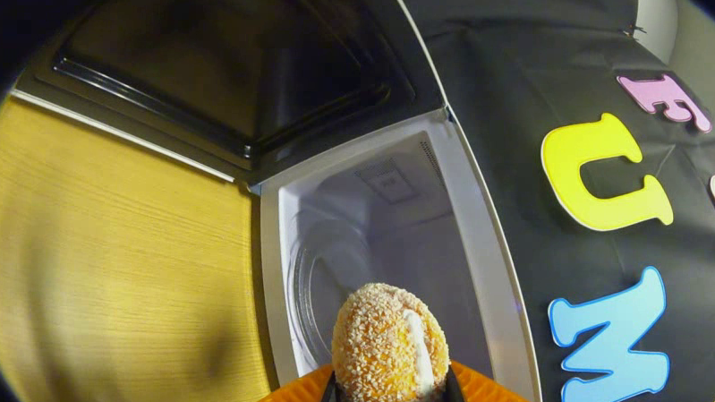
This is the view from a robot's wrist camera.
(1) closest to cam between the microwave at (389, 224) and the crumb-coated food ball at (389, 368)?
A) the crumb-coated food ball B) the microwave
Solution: A)
